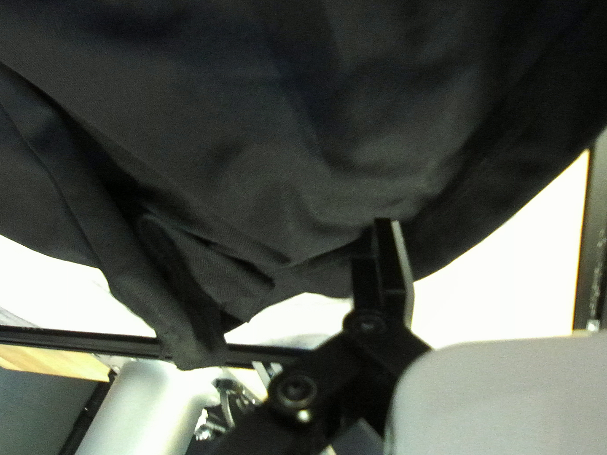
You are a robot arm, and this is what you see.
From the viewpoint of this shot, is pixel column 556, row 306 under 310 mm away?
yes

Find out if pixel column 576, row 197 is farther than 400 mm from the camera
no

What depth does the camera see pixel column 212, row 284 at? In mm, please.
roughly 275 mm

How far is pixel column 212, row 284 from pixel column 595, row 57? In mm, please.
roughly 219 mm

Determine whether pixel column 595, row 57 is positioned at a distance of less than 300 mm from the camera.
yes

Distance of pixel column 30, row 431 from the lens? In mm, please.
roughly 795 mm

